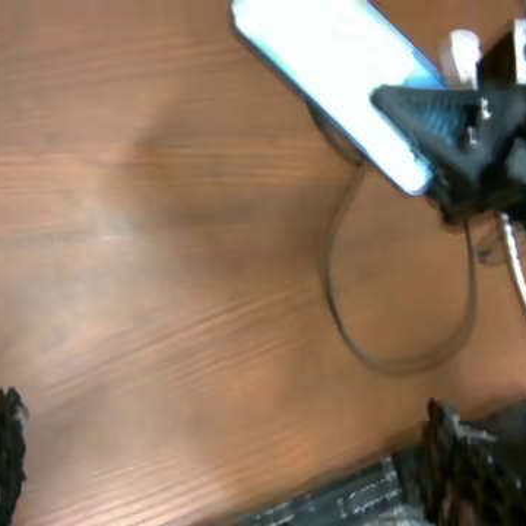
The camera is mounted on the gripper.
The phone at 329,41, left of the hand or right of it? right
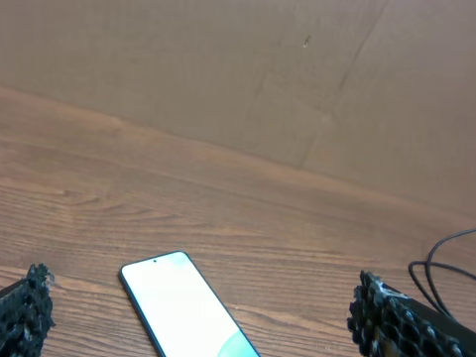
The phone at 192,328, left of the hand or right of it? left
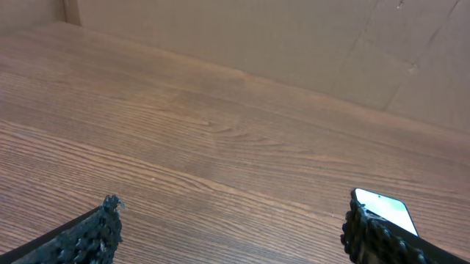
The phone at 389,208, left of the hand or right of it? right
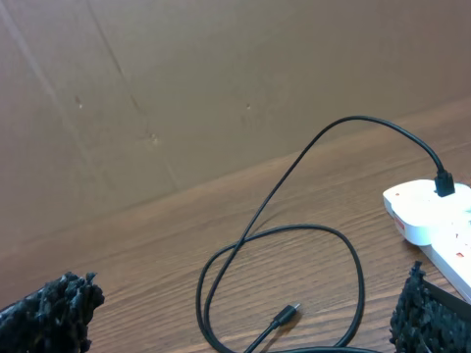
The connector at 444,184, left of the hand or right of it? right
